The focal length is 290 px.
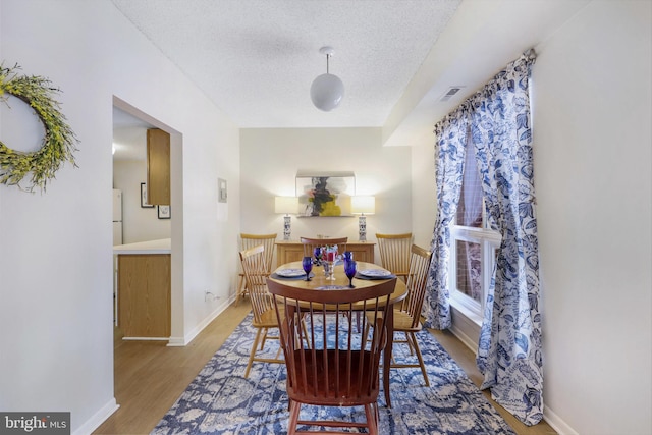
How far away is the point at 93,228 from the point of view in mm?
1689

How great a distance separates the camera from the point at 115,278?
10.6ft

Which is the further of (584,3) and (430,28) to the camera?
(430,28)

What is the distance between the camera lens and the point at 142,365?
7.88 ft

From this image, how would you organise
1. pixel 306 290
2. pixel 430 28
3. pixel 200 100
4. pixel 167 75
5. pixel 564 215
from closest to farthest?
pixel 306 290 < pixel 564 215 < pixel 430 28 < pixel 167 75 < pixel 200 100

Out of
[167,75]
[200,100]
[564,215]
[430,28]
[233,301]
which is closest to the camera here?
[564,215]

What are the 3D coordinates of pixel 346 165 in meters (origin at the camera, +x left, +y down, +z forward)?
(-0.32, -0.80, 4.42)

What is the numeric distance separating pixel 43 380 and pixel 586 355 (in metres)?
2.68

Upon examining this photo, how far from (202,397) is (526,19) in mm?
2996

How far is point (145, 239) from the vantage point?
213 inches

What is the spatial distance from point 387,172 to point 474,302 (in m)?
2.22

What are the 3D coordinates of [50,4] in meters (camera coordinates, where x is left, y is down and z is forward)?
(1.36, -1.05, 1.42)

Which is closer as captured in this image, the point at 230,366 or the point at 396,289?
the point at 396,289

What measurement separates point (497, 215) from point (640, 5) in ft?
3.97

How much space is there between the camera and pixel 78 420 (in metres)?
1.57

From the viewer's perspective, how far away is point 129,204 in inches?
212

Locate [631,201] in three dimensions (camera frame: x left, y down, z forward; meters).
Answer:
(-1.32, -0.07, 1.25)

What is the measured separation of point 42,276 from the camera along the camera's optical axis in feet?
4.56

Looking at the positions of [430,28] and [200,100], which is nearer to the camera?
[430,28]

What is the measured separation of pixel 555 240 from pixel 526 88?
3.18ft

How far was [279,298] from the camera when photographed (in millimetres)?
1725

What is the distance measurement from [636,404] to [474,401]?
862mm

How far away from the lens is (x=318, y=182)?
14.3 ft
